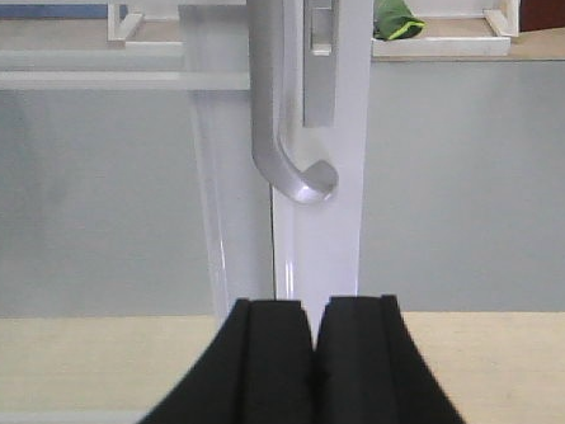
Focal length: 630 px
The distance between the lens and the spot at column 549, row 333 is 135.6 cm.
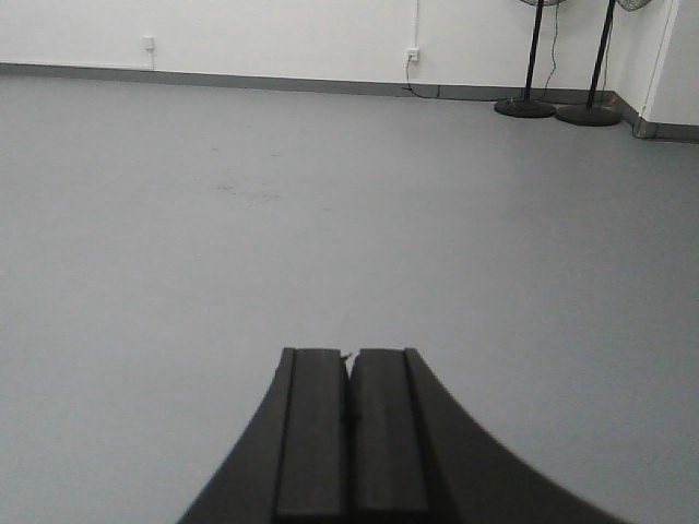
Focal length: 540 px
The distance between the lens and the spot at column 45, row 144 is 294.2 cm.
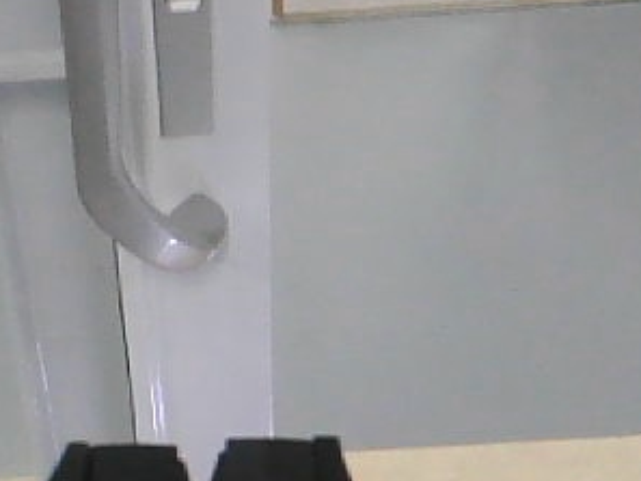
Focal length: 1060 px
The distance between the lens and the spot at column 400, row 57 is 248.6 cm.
